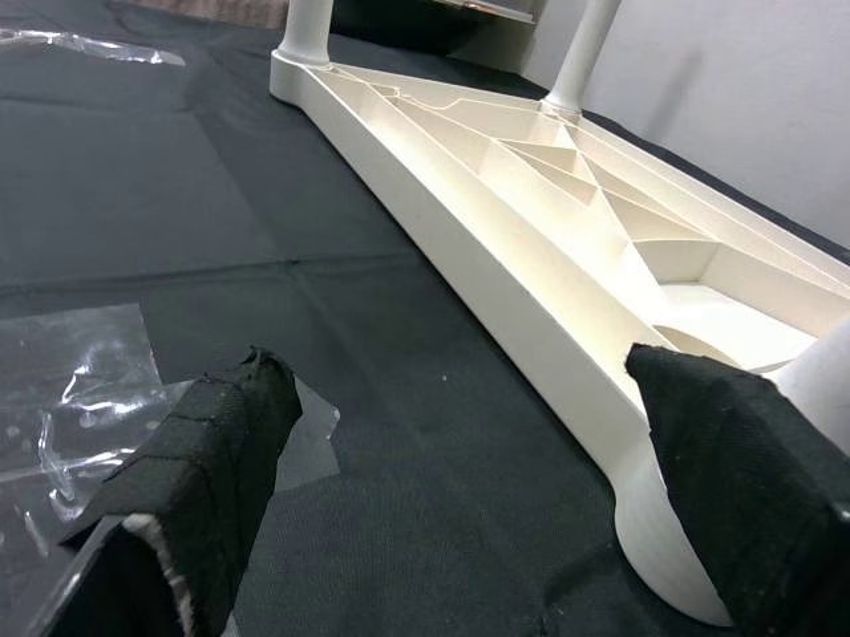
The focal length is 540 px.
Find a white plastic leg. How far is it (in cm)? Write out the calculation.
Location: (308, 23)
Edge pixels: (286, 30), (328, 33)
Size in the image = √((328 - 286)² + (33 - 30)²) = 42 px
Physical size ≈ 3.5 cm
Distance from the camera = focal length × physical size / size in the image = 540 × 3.5 / 42 = 45.0 cm
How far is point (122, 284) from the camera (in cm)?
20.9
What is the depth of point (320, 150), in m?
0.388
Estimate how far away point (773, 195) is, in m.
0.684
